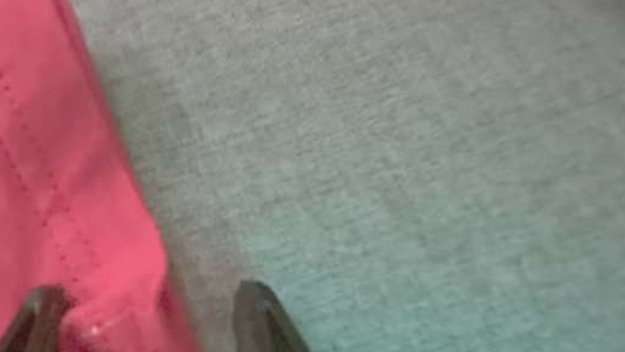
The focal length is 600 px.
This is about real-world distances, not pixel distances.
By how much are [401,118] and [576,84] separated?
0.031m

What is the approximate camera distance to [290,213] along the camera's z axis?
106 mm

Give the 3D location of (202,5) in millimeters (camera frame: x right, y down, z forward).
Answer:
(-23, -36, 128)

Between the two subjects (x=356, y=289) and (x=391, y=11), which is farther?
(x=391, y=11)

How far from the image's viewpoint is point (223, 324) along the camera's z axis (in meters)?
0.096

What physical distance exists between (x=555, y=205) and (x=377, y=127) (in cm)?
3.1

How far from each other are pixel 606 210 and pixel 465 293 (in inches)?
1.08

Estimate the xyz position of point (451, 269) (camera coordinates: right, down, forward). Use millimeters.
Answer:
(22, 15, 104)

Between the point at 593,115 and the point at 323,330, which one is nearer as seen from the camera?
the point at 323,330

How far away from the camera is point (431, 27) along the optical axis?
0.419 ft

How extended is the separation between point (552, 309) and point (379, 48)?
0.182ft

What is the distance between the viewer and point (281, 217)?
0.347 ft

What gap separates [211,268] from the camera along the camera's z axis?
100mm

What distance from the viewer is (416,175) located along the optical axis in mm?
112

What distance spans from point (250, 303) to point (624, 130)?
2.79 inches

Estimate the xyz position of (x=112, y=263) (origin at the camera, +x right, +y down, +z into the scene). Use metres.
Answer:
(-0.034, 0.015, 0.097)

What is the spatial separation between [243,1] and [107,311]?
72 mm

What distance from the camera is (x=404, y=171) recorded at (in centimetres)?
11.2

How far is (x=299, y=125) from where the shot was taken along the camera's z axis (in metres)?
0.115

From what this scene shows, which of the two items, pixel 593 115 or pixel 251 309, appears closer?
pixel 251 309

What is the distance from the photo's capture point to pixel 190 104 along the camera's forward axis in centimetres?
11.6
